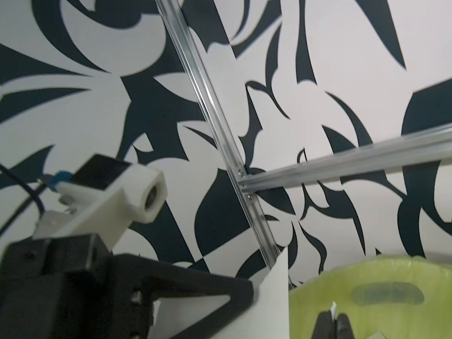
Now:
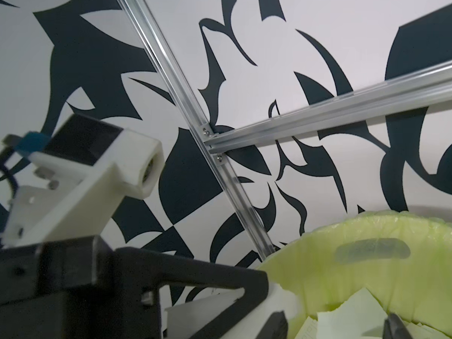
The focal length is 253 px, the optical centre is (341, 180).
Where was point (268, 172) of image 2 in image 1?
[293, 212]
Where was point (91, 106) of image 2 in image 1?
[151, 148]
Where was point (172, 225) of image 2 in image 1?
[202, 257]
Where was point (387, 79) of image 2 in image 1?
[403, 135]
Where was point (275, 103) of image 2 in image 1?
[303, 150]
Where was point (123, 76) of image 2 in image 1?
[178, 124]
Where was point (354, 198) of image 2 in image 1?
[372, 241]
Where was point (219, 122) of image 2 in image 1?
[252, 165]
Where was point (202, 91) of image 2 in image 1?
[241, 138]
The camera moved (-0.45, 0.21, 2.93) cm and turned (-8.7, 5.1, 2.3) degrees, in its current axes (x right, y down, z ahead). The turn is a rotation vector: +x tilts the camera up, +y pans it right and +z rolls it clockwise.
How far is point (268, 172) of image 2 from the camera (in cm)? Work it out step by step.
Match in image 1: (293, 212)
Lens distortion: small
Corrected for the turn = (293, 212) rotated by (8.7, -5.1, -2.3) degrees = (270, 176)
Parallax in y = 176 - 172 = 4 px, too small to triangulate
Estimated depth ≈ 52.6 cm
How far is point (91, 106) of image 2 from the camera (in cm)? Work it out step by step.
Match in image 1: (151, 148)
Lens distortion: small, but non-square pixels can throw off triangulation
Estimated depth ≈ 43.9 cm
